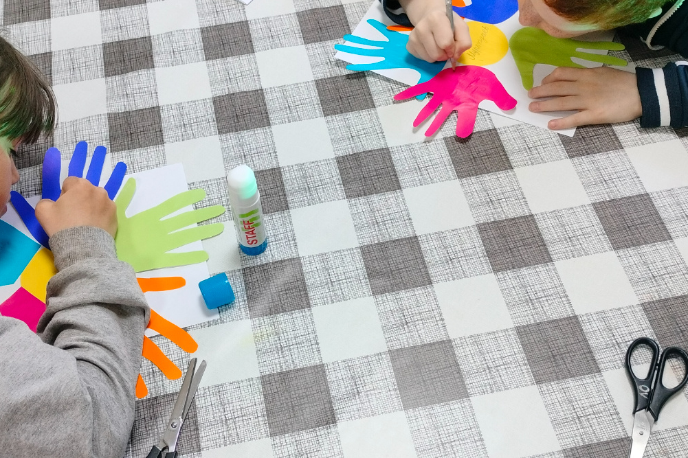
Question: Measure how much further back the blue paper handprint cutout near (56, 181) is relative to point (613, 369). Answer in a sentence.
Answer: The range offset of the blue paper handprint cutout near (56, 181) beyond point (613, 369) is 156 mm.

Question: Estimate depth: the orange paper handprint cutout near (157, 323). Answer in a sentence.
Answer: Along the camera's viewing axis, the orange paper handprint cutout near (157, 323) is 889 mm out.

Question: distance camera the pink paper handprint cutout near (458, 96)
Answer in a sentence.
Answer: Relative to the camera, the pink paper handprint cutout near (458, 96) sits at a depth of 1041 mm.

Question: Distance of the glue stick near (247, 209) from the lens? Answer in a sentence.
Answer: The camera's distance to the glue stick near (247, 209) comes out to 869 mm.

